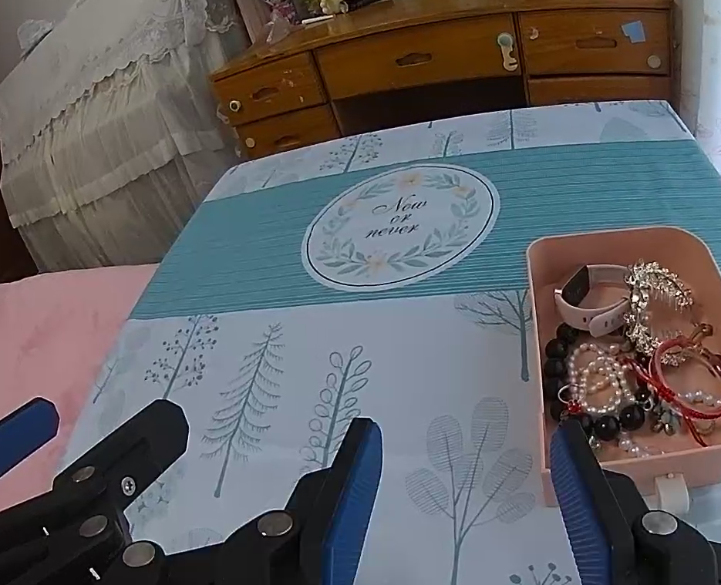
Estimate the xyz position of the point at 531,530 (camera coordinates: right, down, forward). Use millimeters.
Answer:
(87, 128, 217)

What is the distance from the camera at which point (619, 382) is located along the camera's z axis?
244 millimetres

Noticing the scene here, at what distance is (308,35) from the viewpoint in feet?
3.840

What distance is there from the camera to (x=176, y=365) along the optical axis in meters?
0.430

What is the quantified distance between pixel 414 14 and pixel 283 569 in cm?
116.8

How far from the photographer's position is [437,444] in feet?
0.912

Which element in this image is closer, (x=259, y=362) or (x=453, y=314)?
(x=453, y=314)

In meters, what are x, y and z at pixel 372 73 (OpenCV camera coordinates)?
(0.007, -0.535, 1.073)

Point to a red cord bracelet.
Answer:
[682,368]

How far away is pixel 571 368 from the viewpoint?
26.9 cm

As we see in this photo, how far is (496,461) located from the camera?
255mm

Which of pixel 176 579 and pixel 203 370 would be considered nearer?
pixel 176 579

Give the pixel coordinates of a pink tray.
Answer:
(637, 471)

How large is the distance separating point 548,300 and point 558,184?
16.9 centimetres

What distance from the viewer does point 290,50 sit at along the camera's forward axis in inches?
43.03

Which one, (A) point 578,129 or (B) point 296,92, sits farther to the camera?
(B) point 296,92

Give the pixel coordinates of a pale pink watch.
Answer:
[585,298]

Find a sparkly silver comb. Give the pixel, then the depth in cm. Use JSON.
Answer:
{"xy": [655, 285], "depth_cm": 26.1}

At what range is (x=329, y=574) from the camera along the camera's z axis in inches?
2.76

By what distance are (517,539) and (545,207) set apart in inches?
11.75

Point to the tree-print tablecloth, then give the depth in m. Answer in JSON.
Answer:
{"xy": [368, 344], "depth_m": 0.360}

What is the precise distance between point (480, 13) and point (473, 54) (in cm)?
10.2
